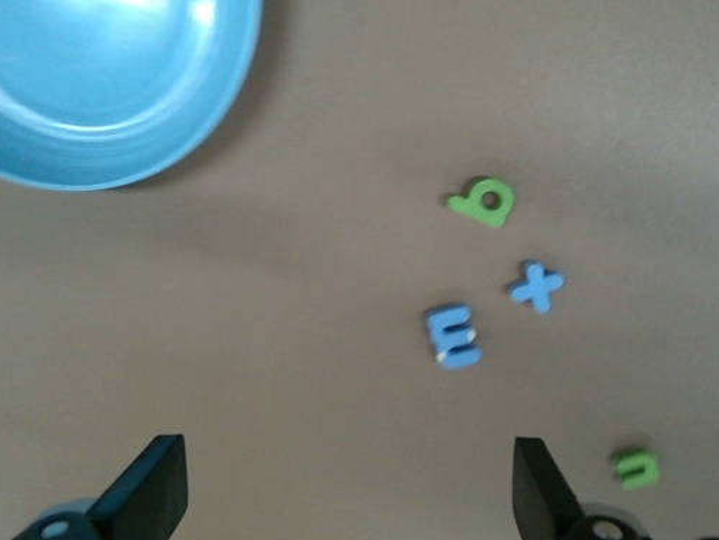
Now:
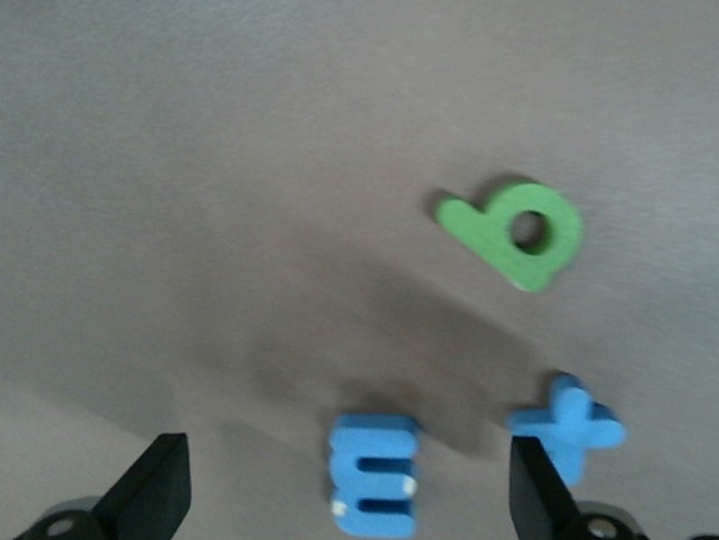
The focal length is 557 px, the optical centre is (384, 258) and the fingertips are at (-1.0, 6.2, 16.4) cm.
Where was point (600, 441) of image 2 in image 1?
[554, 286]
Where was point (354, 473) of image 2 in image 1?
[443, 337]
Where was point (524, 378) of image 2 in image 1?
[510, 269]
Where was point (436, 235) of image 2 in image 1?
[449, 214]
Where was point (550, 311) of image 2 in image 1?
[511, 233]
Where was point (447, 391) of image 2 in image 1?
[476, 285]
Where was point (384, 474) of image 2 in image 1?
[457, 333]
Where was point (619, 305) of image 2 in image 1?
[543, 221]
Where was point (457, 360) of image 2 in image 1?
[476, 268]
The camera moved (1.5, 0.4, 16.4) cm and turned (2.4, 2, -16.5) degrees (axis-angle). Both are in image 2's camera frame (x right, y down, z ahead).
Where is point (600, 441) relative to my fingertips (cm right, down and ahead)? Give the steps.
In image 1: (554, 286)
Lens distortion: small
With the camera's turn undone = (554, 286) rotated by (-2.4, -2, 16.5) degrees = (516, 353)
Parallax in y = 353 - 441 = -88 px
Pixels from centre = 353 - 258 = 95 px
Depth = (focal length * move down - pixels from centre * move ahead) / parallax = (557 * 0.4 - 95 * 16.4) / (-88) = (222.8 - 1558) / (-88) = -1335.2 / (-88) = 15.2 cm
Right of the camera = (x - centre x) * depth / focal length = (600 - 384) * 15.2 / 557 = 5.9 cm
Down from the camera = (y - centre y) * depth / focal length = (441 - 258) * 15.2 / 557 = 5.0 cm
From the fingertips = (right, down, depth) - fingertips = (5.9, 5.0, 15.2) - (-1.0, 6.2, 16.4) = (6.9, -1.2, -1.2) cm
Is that point where the fingertips would close? no
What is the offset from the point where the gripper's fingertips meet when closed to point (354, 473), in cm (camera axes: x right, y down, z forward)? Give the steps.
In image 1: (443, 337)
Lens distortion: small
With the camera's turn undone = (443, 337) rotated by (-2.4, -2, 16.5) degrees = (396, 371)
Parallax in y = 371 - 473 = -102 px
Pixels from centre = 371 - 258 = 113 px
Depth = (focal length * move down - pixels from centre * move ahead) / parallax = (557 * 0.4 - 113 * 16.4) / (-102) = (222.8 - 1853.2) / (-102) = -1630.4 / (-102) = 16.0 cm
Right of the camera = (x - centre x) * depth / focal length = (354 - 384) * 16.0 / 557 = -0.9 cm
Down from the camera = (y - centre y) * depth / focal length = (473 - 258) * 16.0 / 557 = 6.2 cm
From the fingertips = (right, down, depth) - fingertips = (-0.9, 6.2, 16.0) - (-1.0, 6.2, 16.4) = (0.1, 0.0, -0.4) cm
Is that point where the fingertips would close? yes
